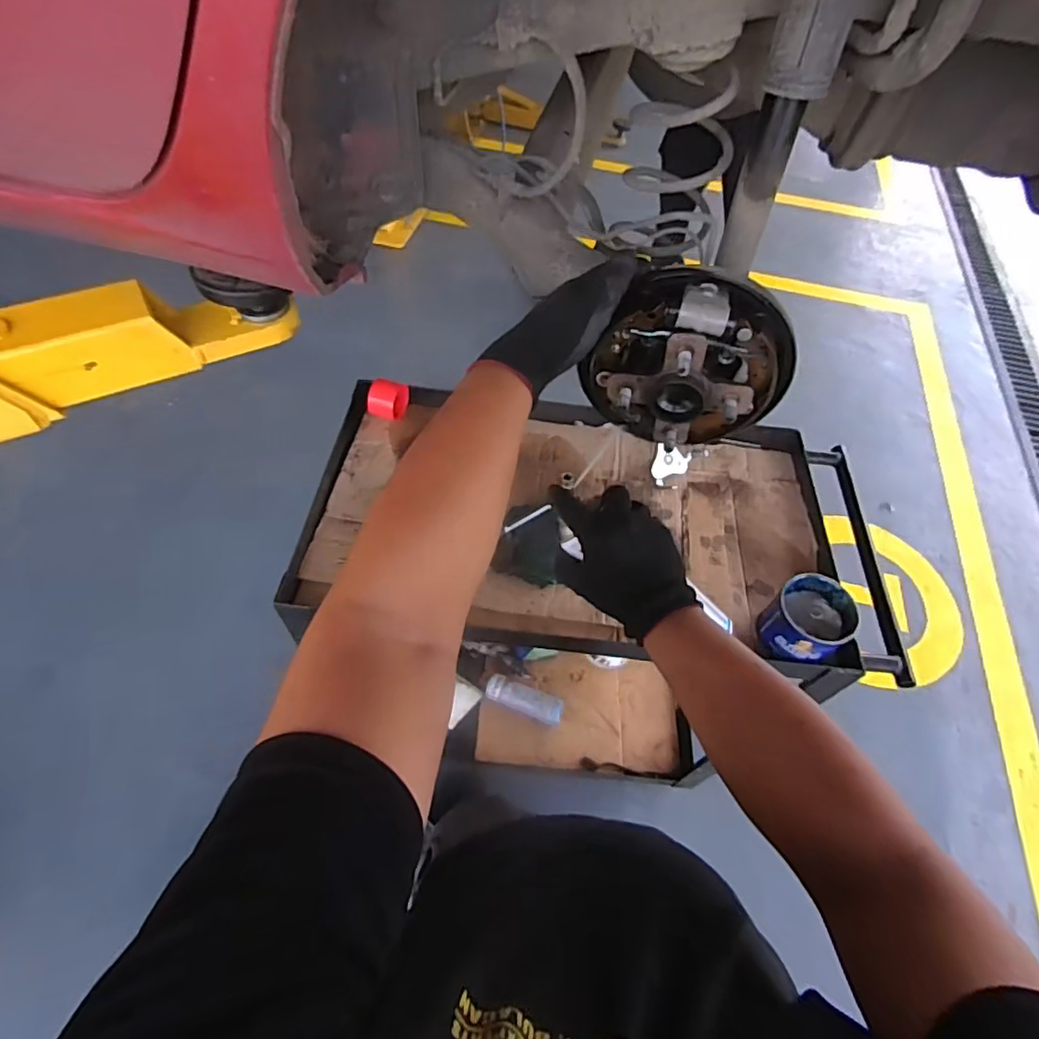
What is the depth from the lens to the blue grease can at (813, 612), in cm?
81.3
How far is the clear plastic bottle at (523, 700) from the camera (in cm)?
150.6
